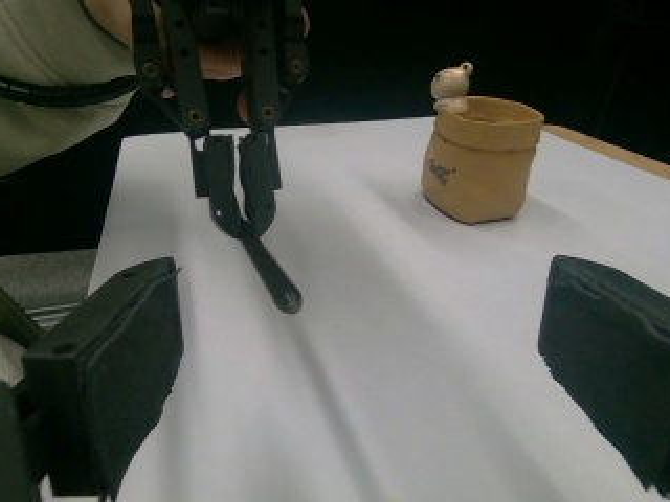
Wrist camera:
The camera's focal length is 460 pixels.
Operator: From the camera, how far is point (x=166, y=356)?
Robot: 86mm
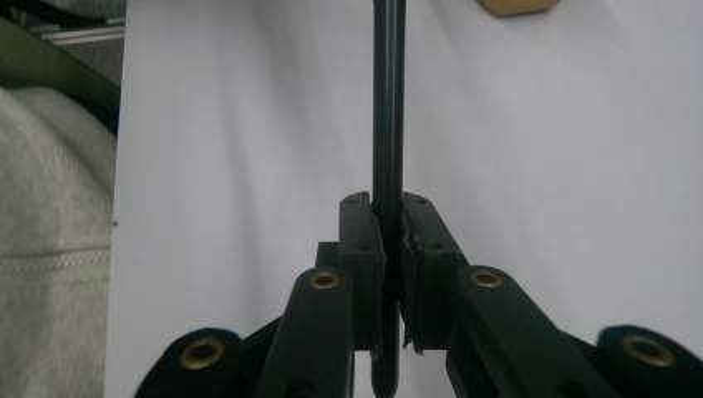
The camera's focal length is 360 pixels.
Operator: From the camera, how far is point (x=690, y=257)?
Robot: 185mm
